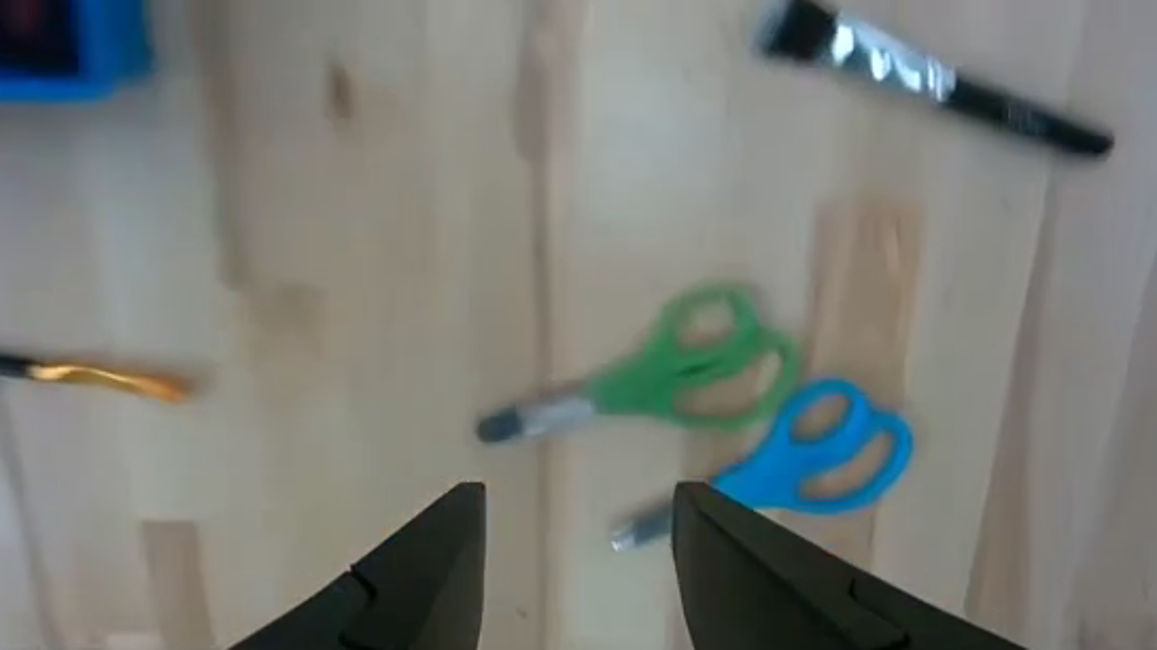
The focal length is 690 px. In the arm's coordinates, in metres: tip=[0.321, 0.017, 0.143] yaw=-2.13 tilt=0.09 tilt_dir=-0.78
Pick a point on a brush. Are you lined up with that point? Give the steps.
Brush: pixel (816, 35)
Spot straight below the gripper: (542, 331)
Gap right in the picture ≈ 0.092 m
Gap up in the picture ≈ 0.102 m
Picture right, in the arm's axes = (cos(yaw), sin(yaw)) = (cos(-2.13), sin(-2.13)) = (-0.531, -0.848)
Picture up, in the arm's axes = (-sin(yaw), cos(yaw)) = (0.848, -0.531)
Move = gap right · picture right + gap up · picture up = 0.092 · (-0.531, -0.848) + 0.102 · (0.848, -0.531) = (0.038, -0.132) m
New position = tip + move = (0.321, 0.017) + (0.038, -0.132) = (0.359, -0.115) m
Distance to move = √(0.038² + (-0.132)²) = 0.137 m
Lined up (within 0.02 m)? 0.137 ≥ 0.02, so no
